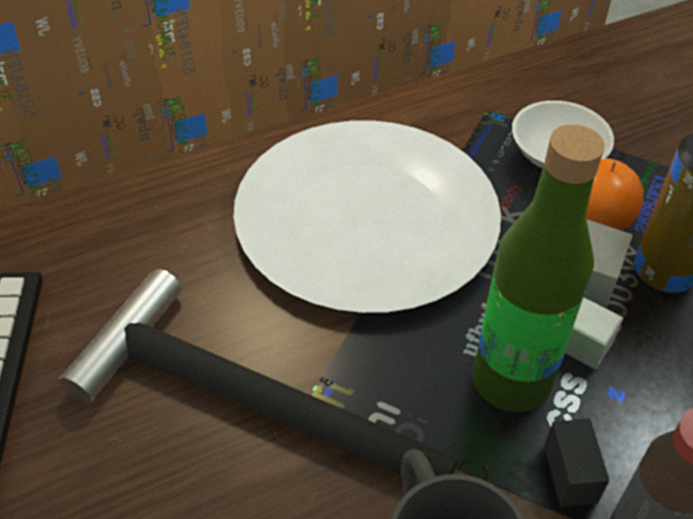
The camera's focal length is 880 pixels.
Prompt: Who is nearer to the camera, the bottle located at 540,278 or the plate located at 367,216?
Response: the bottle

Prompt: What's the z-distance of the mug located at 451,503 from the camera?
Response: around 51.7 cm

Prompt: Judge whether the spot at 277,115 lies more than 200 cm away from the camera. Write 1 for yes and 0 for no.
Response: 0

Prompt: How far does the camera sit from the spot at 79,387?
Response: around 61.7 cm

